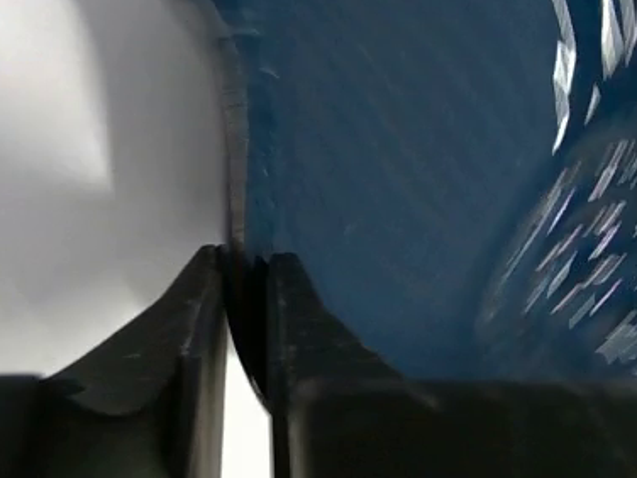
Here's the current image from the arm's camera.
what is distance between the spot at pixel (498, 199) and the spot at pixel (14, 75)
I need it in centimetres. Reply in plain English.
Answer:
The 3D distance between the spot at pixel (498, 199) and the spot at pixel (14, 75) comes to 13.9 cm.
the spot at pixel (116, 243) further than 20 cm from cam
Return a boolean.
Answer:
False
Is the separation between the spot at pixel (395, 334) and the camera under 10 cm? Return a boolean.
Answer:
False
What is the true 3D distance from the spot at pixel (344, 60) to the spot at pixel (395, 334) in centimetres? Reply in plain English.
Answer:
distance from the spot at pixel (344, 60) to the spot at pixel (395, 334) is roughly 7.7 cm
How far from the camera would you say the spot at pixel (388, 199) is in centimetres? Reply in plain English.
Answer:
Relative to the camera, the spot at pixel (388, 199) sits at a depth of 18.0 cm.
